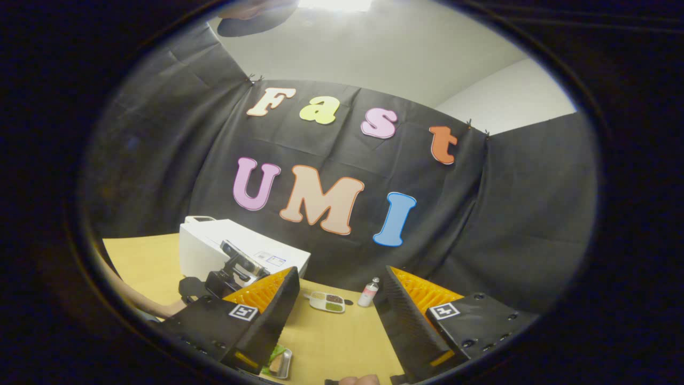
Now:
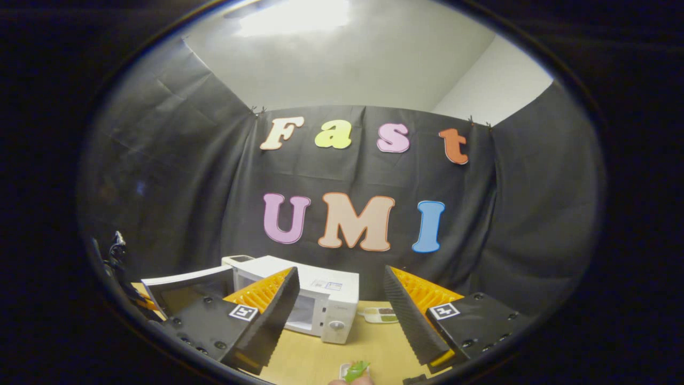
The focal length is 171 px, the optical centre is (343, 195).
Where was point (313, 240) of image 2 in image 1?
[275, 210]
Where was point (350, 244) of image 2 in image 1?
[311, 221]
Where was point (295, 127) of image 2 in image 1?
[284, 98]
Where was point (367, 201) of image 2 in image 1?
[336, 181]
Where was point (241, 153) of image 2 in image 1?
[227, 116]
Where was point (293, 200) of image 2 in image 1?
[264, 167]
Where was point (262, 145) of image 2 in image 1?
[248, 111]
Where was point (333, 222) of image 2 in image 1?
[298, 196]
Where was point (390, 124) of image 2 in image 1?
[381, 109]
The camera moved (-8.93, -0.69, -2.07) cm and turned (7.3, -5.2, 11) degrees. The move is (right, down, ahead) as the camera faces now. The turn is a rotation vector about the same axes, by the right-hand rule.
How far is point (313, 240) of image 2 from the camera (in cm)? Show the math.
Match in image 1: (275, 210)
Lens distortion: too large to triangulate
Estimated depth ≈ 85.1 cm
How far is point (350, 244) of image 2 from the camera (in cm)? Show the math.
Match in image 1: (311, 221)
Lens distortion: too large to triangulate
Estimated depth ≈ 83.9 cm
